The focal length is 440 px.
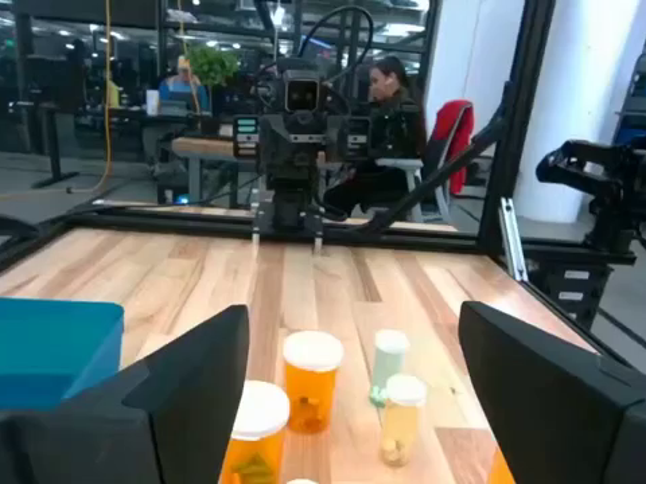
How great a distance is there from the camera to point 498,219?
781 millimetres

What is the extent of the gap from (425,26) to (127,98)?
3.019 metres

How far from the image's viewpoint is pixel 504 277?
706 mm

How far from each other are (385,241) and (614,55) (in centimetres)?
418.4

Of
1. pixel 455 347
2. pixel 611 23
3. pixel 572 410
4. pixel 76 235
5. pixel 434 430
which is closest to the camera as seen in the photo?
pixel 572 410

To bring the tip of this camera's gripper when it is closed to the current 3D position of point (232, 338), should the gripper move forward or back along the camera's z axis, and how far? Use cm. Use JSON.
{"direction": "back", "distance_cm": 2.1}

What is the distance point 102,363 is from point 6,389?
0.344 ft

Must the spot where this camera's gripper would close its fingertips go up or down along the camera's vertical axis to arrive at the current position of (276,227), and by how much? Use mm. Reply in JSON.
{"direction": "up", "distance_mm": 45}

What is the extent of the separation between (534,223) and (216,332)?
520.5 cm

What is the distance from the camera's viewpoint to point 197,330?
8.8 centimetres

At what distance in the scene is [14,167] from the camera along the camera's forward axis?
14.595 feet

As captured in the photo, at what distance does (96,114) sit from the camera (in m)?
3.946

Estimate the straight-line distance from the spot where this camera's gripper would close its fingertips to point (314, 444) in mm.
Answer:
256

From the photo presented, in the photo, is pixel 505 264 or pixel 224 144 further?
pixel 224 144

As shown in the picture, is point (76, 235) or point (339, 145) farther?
point (76, 235)

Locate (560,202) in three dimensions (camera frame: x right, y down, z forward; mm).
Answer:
(2446, -409, 4534)

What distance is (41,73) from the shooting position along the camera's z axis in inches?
151.03

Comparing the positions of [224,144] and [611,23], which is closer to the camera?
[224,144]

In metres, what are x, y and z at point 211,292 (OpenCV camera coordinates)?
(-0.142, 0.065, 0.553)

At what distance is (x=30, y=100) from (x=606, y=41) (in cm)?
514.5

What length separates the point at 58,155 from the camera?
4.141 meters

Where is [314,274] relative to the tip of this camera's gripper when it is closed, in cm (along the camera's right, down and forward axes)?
(-2.1, 2.8, 53.4)

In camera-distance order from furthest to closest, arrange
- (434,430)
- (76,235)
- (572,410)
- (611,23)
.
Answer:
(611,23) → (76,235) → (434,430) → (572,410)

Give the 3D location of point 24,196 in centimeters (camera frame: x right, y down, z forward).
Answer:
(-261.4, -39.5, 372.5)

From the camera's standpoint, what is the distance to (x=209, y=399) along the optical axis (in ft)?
0.254

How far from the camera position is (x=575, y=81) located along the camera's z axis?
3919 millimetres

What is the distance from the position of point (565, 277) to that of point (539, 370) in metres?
0.847
